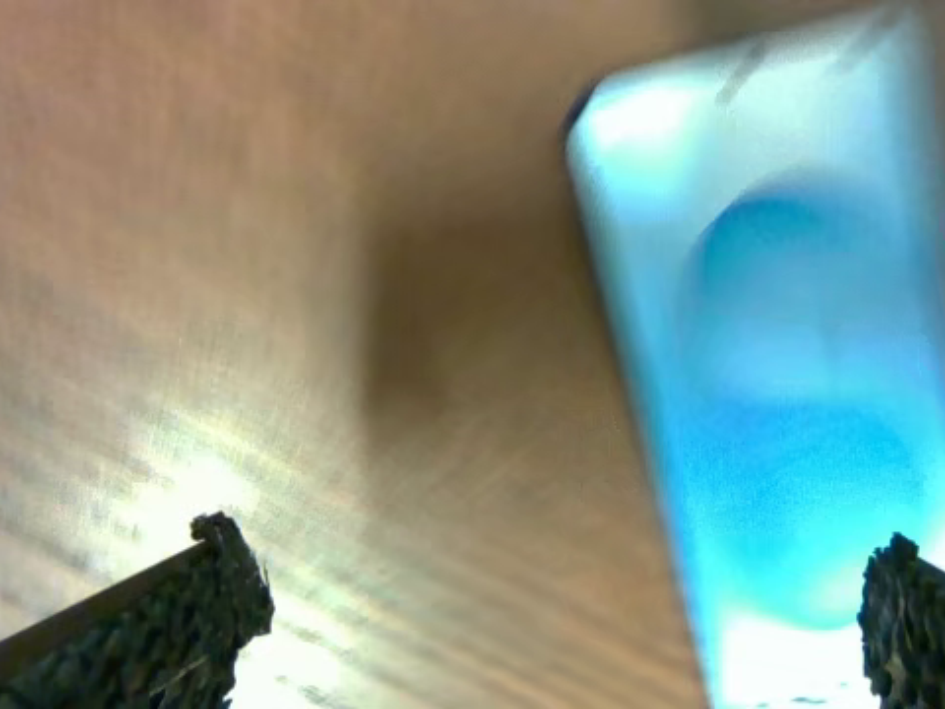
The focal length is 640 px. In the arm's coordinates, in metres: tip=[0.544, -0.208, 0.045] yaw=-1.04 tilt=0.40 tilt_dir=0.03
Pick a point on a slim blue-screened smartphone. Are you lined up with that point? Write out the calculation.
Slim blue-screened smartphone: pixel (756, 154)
Where the gripper would land: (514, 485)
Error right in the image ≈ 0.051 m
Error up in the image ≈ 0.072 m
Image right, in the arm's axes = (cos(yaw), sin(yaw)) = (cos(-1.04), sin(-1.04)) = (0.506, -0.862)
Image up, in the arm's axes = (-sin(yaw), cos(yaw)) = (0.862, 0.506)
Move = error right × image right + error up × image up = 0.051 × (0.506, -0.862) + 0.072 × (0.862, 0.506) = (0.088, -0.008) m
New position = tip + move = (0.544, -0.208) + (0.088, -0.008) = (0.632, -0.216) m
Length of the move = √(0.088² + (-0.008)²) = 0.088 m
Lined up (within 0.02 m)? 0.088 ≥ 0.02, so no
